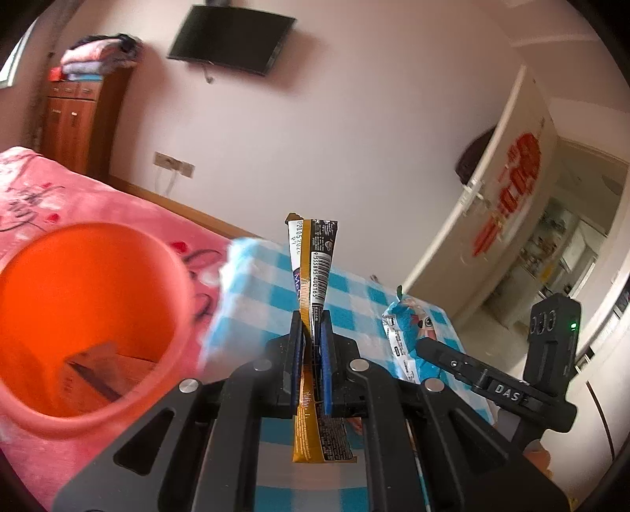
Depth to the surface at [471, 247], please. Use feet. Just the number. 4.1
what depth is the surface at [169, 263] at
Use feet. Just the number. 0.6
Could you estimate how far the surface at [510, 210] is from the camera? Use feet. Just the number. 3.8
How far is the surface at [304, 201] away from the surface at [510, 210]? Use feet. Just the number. 4.5
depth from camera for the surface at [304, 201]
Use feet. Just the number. 4.9
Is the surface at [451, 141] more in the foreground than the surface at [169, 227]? no
